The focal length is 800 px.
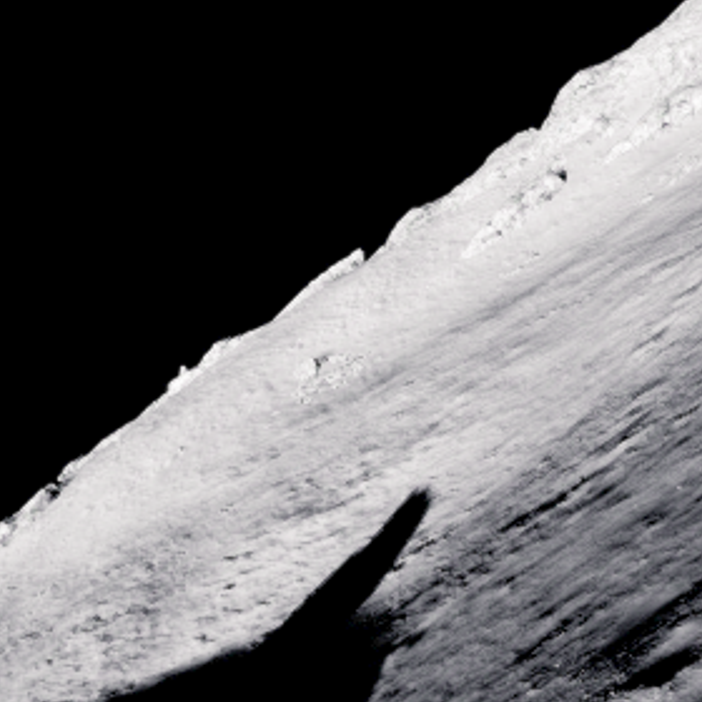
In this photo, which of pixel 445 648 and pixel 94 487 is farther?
pixel 94 487

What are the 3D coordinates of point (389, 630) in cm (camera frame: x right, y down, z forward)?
(103, 637, 1940)

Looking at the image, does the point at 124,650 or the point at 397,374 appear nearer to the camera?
the point at 124,650

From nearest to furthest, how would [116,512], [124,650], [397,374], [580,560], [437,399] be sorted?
[580,560] → [124,650] → [437,399] → [397,374] → [116,512]

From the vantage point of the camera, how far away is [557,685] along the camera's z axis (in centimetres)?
745

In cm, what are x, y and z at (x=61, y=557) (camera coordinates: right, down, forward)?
(-2244, 1597, 6912)

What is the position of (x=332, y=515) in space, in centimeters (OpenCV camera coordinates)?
(-63, 745, 3870)

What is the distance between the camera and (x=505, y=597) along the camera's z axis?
1322cm

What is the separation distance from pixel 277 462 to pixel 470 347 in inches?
595

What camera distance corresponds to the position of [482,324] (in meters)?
55.7

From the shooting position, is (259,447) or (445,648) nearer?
(445,648)

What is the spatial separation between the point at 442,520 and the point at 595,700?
2164 centimetres

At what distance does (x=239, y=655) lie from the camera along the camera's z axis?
29593mm

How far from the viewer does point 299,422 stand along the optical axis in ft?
207

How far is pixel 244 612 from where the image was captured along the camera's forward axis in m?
34.2

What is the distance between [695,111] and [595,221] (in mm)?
14626

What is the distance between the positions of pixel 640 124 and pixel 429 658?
65.5 meters

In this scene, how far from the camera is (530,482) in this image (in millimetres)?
22969

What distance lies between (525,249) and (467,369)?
2642cm

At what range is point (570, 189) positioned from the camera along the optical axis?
71.5 m

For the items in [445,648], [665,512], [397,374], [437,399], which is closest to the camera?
[665,512]

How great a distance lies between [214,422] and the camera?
73474 mm

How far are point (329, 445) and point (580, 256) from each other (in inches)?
893
